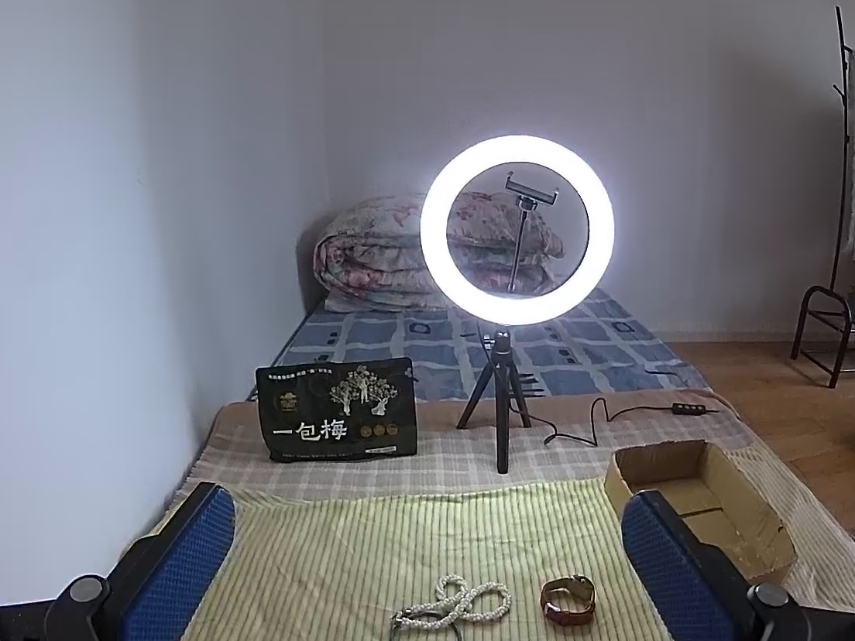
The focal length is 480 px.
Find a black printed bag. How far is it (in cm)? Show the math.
Pixel: (338, 413)
Edge pixels: (258, 415), (415, 406)
Size in the image = sqrt((415 - 258)^2 + (415 - 406)^2) = 157 px
True size: about 23.8 cm
Depth = focal length * true size / size in the image = 480 * 23.8 / 157 = 72.8 cm
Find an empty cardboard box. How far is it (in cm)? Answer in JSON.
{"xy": [702, 510], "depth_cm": 54.3}
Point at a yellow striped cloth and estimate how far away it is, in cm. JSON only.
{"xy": [307, 564], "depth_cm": 50.7}
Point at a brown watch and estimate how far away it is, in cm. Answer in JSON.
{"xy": [568, 601], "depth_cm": 45.0}
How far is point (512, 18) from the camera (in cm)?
151.2
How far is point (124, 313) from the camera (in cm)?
52.7
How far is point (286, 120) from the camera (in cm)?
118.4
